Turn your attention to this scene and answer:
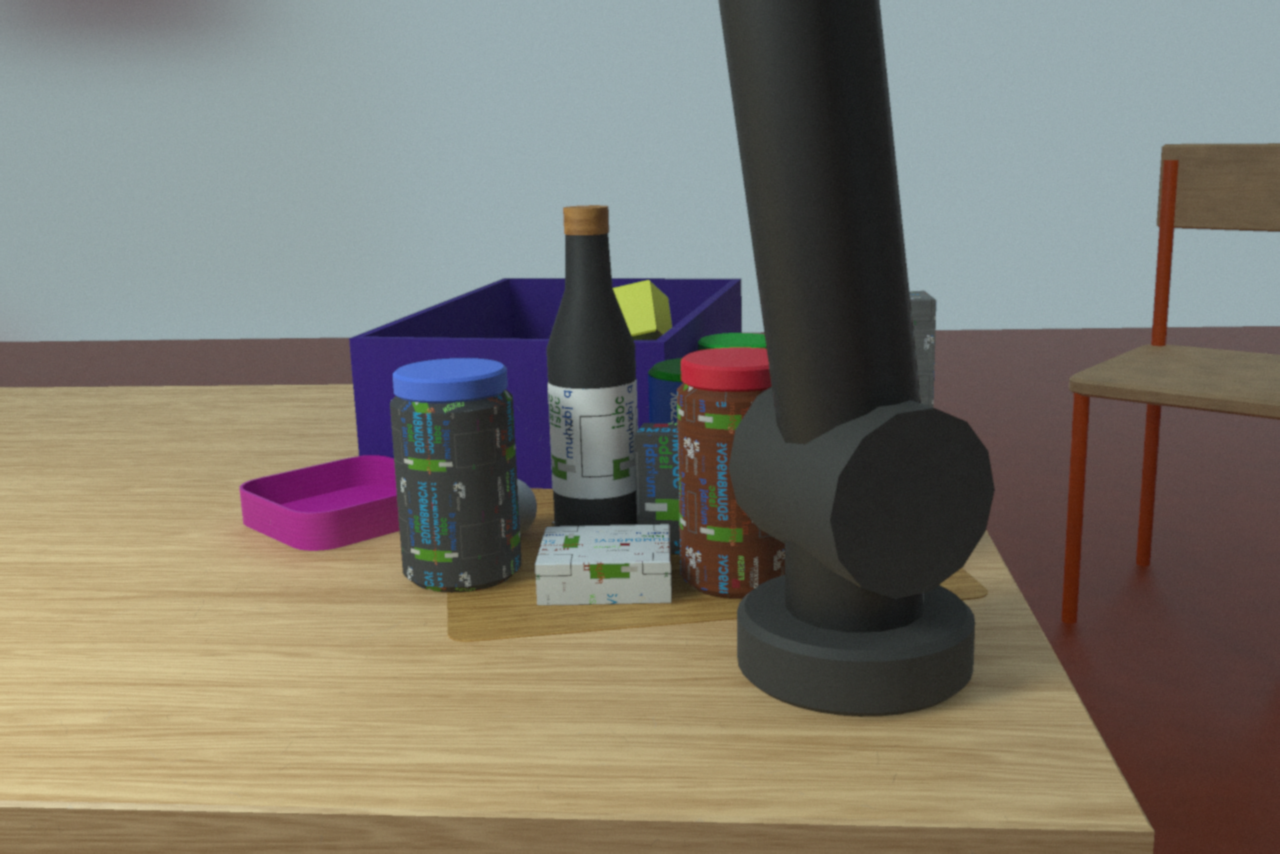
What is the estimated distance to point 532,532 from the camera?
916mm

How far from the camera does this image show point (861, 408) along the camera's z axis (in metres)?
0.61

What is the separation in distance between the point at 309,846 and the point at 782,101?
0.39 metres

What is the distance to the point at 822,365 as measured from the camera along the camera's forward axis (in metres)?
0.61

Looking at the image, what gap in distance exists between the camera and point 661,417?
0.92 meters

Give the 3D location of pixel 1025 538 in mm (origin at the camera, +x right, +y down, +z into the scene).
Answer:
(851, 246, 2823)

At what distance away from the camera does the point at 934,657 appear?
0.62 metres

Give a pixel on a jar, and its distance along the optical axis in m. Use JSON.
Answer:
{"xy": [456, 474], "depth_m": 0.780}

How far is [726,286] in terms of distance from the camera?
127.2 cm

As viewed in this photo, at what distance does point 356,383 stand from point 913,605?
0.55 meters

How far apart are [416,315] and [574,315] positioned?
342 millimetres

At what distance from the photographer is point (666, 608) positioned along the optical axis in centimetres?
76.9

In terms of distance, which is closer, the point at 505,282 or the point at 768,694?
the point at 768,694

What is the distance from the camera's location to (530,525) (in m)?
0.90

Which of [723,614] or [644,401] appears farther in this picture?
[644,401]

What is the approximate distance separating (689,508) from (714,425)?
0.192 ft

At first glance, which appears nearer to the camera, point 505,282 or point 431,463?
point 431,463

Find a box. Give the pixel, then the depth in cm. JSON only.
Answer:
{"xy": [604, 565], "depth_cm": 77.1}

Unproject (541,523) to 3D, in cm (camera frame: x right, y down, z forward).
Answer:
(-7.2, 7.1, 93.6)
